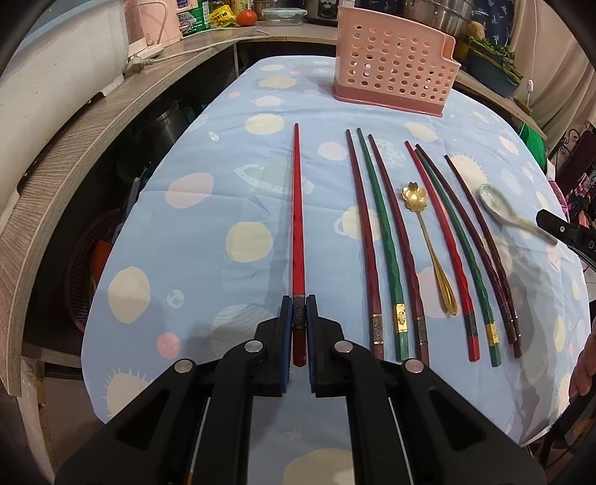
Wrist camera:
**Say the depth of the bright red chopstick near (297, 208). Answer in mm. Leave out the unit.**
178

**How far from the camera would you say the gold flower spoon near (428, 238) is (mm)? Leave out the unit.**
172

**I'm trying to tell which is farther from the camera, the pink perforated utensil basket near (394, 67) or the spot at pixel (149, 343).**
pink perforated utensil basket near (394, 67)

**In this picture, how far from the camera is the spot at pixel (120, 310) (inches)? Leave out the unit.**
5.3

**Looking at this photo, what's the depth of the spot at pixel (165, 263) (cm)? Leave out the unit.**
15.6

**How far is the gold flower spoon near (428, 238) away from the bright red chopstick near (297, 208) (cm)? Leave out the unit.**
11.3

